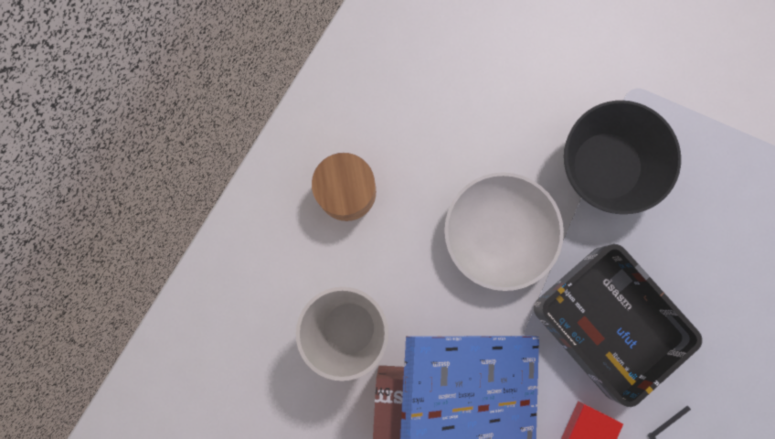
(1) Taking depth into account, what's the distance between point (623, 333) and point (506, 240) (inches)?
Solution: 5
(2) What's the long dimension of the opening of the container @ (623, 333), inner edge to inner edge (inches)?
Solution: 4
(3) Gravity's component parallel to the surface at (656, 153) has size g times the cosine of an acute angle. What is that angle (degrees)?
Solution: 27
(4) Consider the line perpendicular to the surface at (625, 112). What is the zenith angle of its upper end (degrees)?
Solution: 72
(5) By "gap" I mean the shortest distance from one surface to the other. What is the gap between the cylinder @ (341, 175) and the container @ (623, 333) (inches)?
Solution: 7
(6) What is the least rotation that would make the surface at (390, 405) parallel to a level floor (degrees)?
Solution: 0
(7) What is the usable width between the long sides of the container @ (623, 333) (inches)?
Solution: 3
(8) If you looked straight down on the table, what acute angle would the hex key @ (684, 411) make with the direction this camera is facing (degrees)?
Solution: 59
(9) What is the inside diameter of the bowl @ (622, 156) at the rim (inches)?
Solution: 4
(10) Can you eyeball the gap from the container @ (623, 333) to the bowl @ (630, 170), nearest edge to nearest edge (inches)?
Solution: 1
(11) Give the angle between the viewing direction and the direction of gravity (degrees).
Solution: 7
